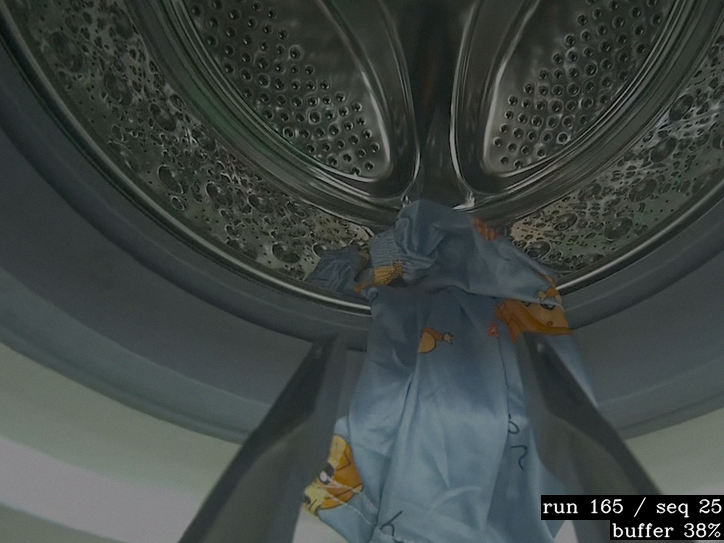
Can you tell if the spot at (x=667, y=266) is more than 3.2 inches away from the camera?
Yes

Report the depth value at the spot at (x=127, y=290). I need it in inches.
Roughly 7.0 inches

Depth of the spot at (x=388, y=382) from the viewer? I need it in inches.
Roughly 6.5 inches

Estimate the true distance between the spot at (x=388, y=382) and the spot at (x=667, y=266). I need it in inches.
Roughly 4.7 inches

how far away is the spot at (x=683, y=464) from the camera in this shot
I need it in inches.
Roughly 6.4 inches

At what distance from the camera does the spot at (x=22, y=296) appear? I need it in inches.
Roughly 5.7 inches

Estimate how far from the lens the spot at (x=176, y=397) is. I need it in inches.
Roughly 6.2 inches

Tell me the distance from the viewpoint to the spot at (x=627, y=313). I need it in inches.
Roughly 6.4 inches

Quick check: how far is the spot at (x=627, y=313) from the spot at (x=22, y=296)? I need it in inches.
Roughly 8.2 inches

